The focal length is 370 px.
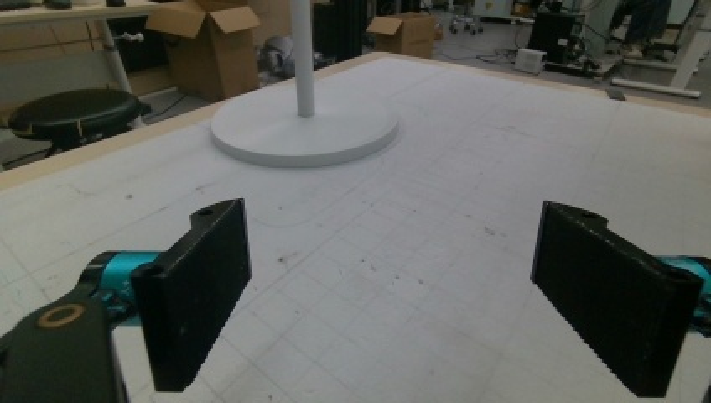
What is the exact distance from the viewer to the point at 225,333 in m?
0.193

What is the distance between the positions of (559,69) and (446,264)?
3043mm

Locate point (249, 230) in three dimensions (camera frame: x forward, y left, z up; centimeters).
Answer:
(26.3, 7.7, -2.1)

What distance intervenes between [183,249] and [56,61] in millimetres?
1967

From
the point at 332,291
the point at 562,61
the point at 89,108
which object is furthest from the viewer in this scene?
the point at 562,61

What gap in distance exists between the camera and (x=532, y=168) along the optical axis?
33.8cm

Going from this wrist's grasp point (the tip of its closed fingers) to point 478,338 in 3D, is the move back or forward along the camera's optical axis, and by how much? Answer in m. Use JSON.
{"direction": "forward", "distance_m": 0.077}

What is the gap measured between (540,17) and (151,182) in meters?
3.059

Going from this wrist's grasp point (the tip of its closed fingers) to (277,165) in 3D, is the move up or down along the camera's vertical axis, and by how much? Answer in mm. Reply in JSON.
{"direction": "up", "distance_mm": 41}

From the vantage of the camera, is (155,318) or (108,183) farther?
(108,183)

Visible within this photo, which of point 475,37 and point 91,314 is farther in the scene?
point 475,37

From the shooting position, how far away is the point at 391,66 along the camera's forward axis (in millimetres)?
633

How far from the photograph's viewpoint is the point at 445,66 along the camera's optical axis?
63.4 centimetres

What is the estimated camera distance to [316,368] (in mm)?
177

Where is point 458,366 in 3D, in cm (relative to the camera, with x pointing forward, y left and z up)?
(17.8, -5.0, -8.1)

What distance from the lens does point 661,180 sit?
322 millimetres

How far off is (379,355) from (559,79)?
2.966 m

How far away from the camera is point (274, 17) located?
2.525 m

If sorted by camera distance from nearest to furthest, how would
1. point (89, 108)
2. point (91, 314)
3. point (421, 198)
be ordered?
point (91, 314)
point (421, 198)
point (89, 108)

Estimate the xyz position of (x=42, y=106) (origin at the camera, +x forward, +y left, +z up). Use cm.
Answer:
(100.9, 87.5, 26.6)

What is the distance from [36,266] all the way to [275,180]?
0.172 m

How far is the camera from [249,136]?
0.366m

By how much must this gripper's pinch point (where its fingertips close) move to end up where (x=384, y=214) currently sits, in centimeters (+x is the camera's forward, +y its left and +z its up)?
(16.7, -1.3, -0.2)

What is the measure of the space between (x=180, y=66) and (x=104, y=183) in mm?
2307

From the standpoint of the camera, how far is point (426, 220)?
10.78 inches

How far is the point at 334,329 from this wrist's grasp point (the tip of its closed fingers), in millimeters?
104
